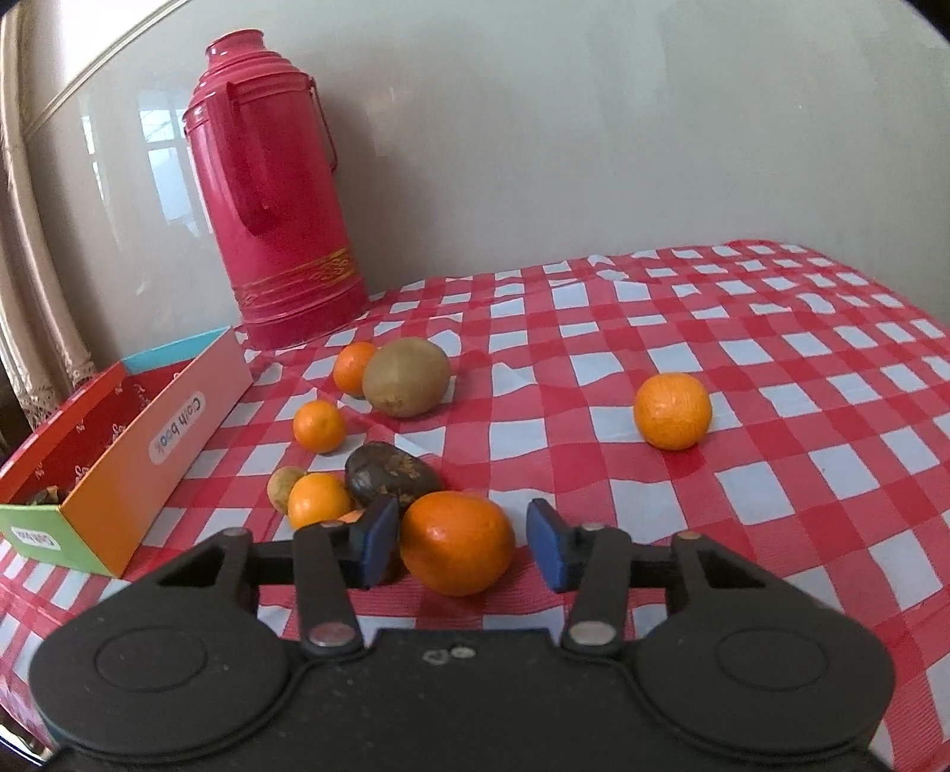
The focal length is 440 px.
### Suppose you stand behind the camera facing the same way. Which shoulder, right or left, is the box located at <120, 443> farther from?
right

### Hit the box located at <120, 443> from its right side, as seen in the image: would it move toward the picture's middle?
no

